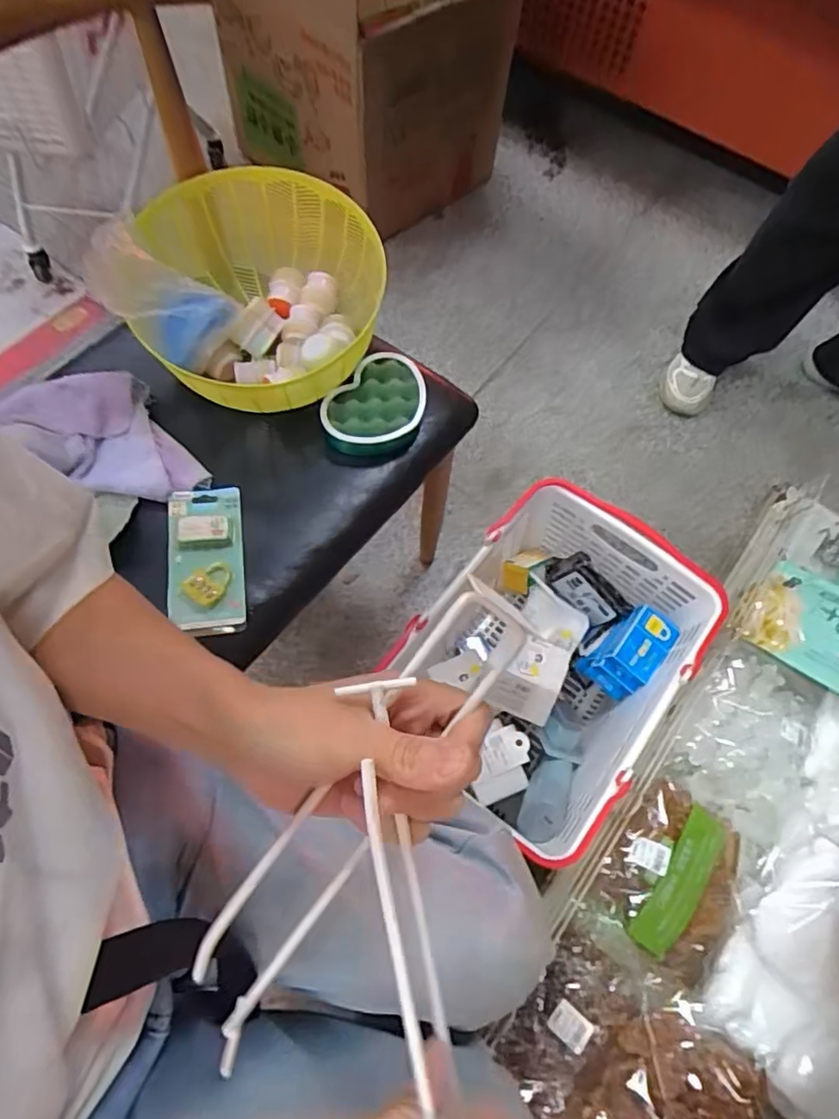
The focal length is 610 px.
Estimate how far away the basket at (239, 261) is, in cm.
62.6
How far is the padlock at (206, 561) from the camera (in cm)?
57.7
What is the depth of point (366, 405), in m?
0.631
